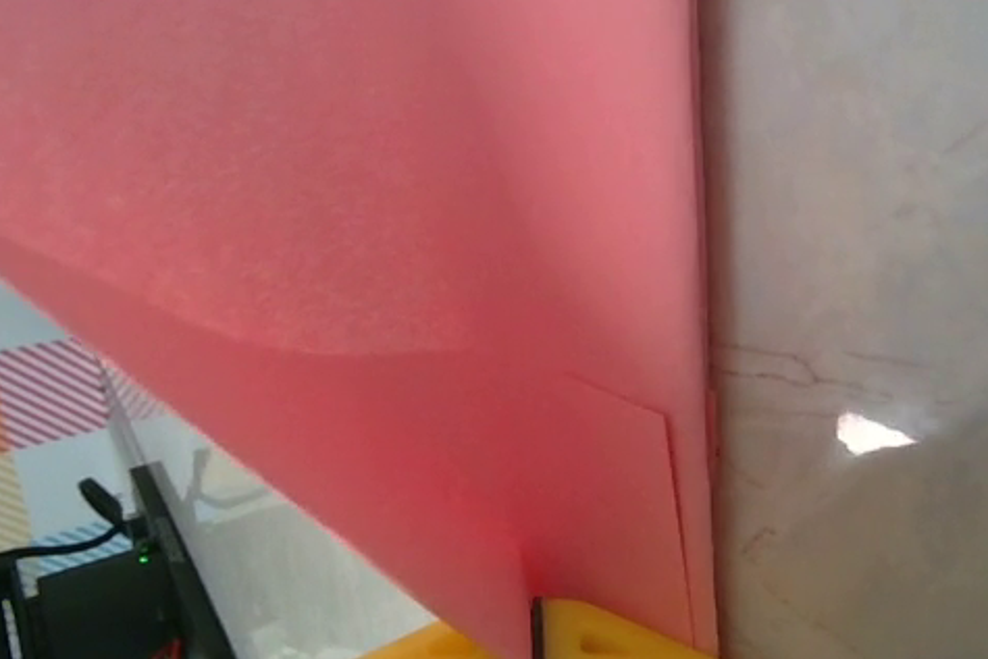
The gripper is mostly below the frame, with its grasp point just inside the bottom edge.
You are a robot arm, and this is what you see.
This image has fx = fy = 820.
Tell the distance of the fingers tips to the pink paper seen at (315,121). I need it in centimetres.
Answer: Roughly 6 cm.
